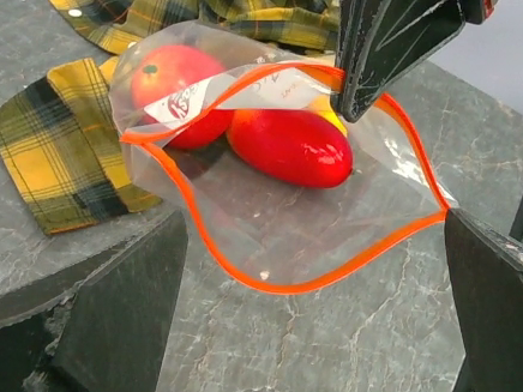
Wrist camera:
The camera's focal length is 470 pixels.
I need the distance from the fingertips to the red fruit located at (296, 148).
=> 9.2 inches.
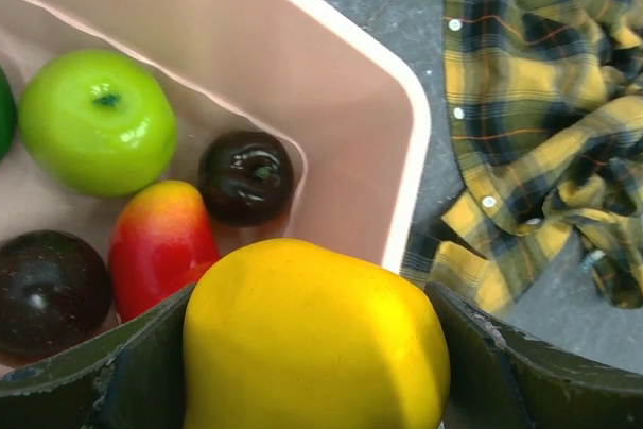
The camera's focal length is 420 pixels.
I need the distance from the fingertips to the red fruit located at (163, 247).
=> 4.1 inches.
